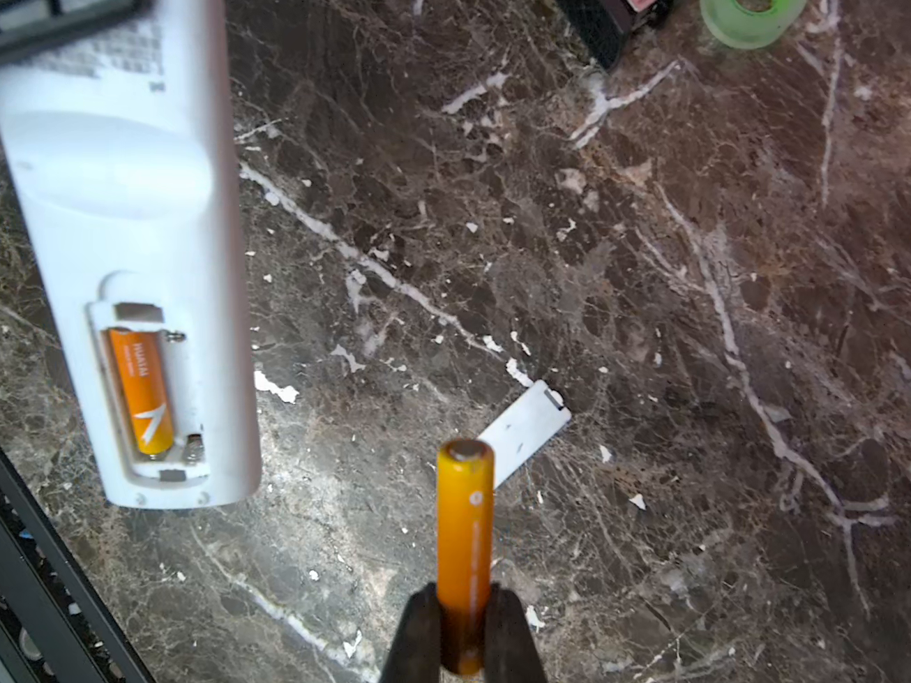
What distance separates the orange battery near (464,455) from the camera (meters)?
About 0.081 m.
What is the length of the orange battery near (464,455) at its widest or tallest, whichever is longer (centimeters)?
Around 4.1 cm long.
